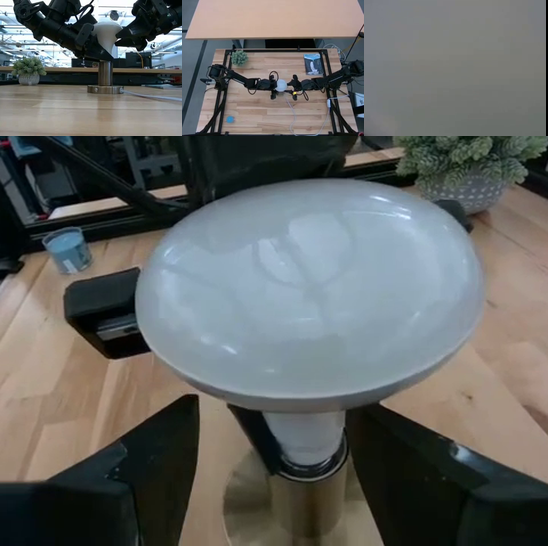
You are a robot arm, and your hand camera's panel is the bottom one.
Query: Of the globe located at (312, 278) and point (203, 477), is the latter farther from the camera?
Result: Yes.
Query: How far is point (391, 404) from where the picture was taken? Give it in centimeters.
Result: 27.2 cm.
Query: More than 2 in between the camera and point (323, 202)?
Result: Yes.
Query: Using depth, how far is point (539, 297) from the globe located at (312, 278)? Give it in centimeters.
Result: 34.7 cm.
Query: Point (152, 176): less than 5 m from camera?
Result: Yes.
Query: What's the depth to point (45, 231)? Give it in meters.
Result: 0.538 m.
